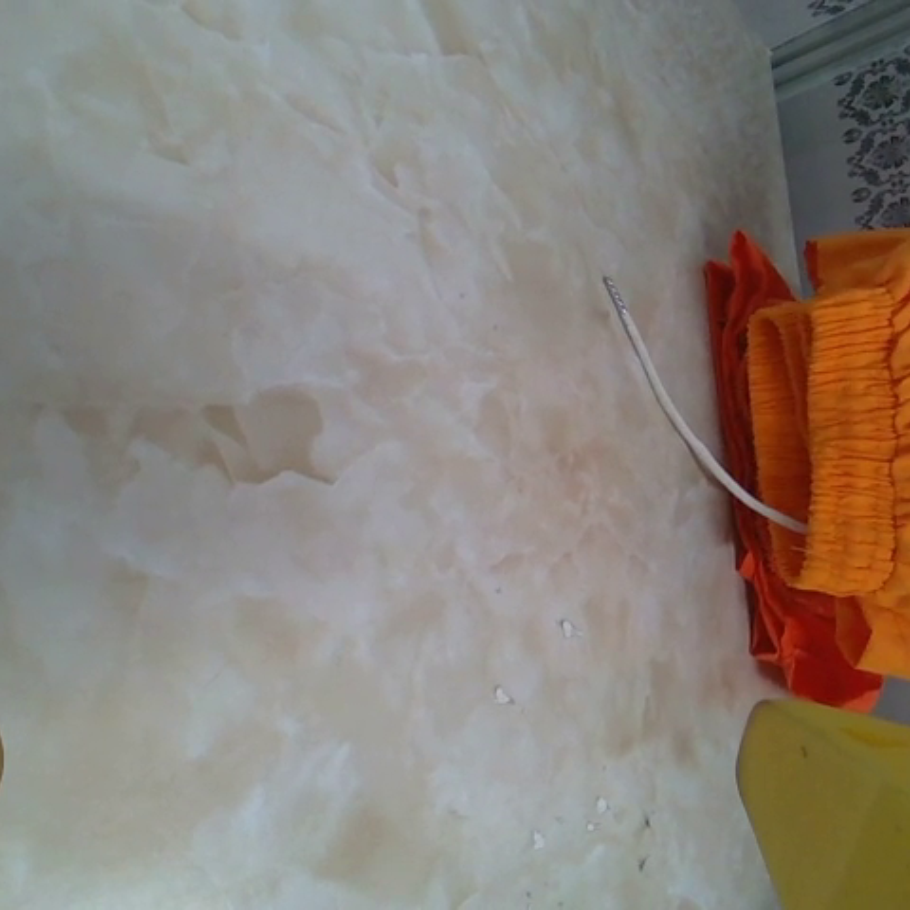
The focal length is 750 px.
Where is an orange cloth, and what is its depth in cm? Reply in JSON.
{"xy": [865, 370], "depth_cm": 37.6}
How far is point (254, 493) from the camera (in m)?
0.195
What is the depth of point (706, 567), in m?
0.406
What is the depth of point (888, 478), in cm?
37.3
